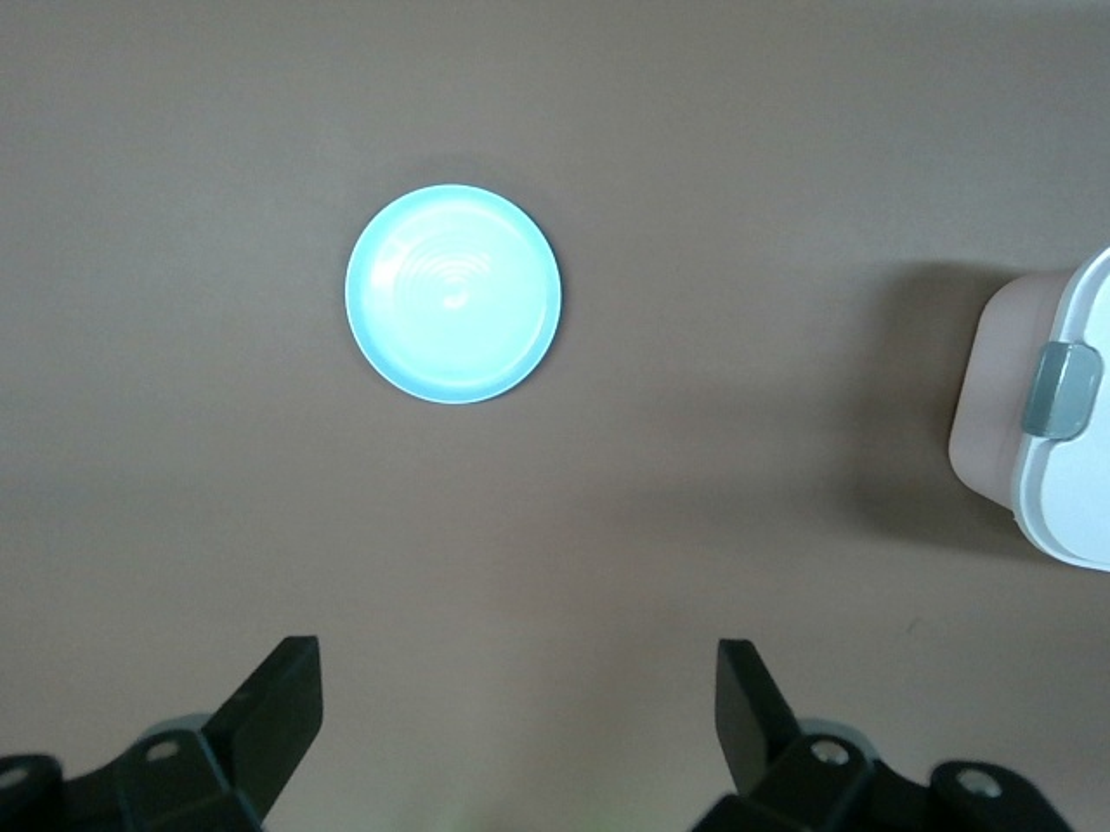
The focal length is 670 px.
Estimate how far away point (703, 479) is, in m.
0.621
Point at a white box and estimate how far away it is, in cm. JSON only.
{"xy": [1079, 449], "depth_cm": 45.9}
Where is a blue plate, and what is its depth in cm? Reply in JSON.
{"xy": [455, 295], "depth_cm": 58.9}
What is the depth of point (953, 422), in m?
0.611
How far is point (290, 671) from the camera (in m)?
0.135
